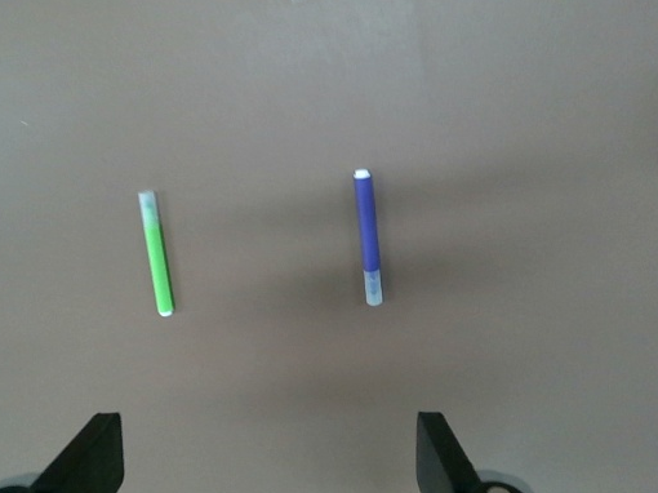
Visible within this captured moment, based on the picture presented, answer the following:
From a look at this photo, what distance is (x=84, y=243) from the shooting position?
51.2 centimetres

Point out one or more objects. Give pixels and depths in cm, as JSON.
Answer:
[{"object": "purple pen", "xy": [369, 236], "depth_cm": 47.4}, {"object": "green pen", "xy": [158, 253], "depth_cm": 50.0}]

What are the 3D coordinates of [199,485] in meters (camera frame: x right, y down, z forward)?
(-0.155, 0.286, 0.593)

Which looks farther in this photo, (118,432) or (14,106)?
(14,106)

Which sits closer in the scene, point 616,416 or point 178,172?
point 178,172

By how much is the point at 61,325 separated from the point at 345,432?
338 millimetres

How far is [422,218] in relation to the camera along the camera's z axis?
47.2cm

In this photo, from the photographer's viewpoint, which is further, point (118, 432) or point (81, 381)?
point (81, 381)

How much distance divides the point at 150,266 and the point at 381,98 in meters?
0.286

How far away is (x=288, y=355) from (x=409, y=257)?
0.542 ft

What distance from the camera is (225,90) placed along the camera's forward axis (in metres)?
0.453

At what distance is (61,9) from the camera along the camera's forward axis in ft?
1.455

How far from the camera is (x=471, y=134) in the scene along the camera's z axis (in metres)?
0.446

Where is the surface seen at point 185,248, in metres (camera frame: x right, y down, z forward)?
(-0.147, 0.002, 0.503)

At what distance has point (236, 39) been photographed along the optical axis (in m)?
0.439

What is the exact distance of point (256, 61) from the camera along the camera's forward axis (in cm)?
44.3

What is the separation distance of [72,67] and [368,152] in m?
0.293

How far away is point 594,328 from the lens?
0.489m
